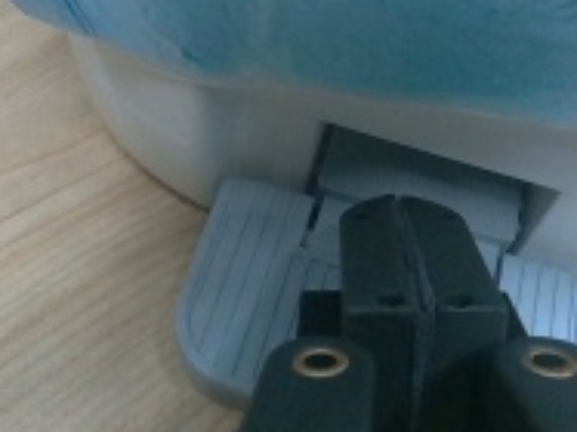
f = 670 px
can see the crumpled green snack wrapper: Nope.
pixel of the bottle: No bottle in view.
measured depth of the spot at (x=418, y=328) (cm): 8
the grey foot pedal at (x=254, y=288) distance to camera (cm): 11
the spot at (x=97, y=260) camera depth (cm): 13
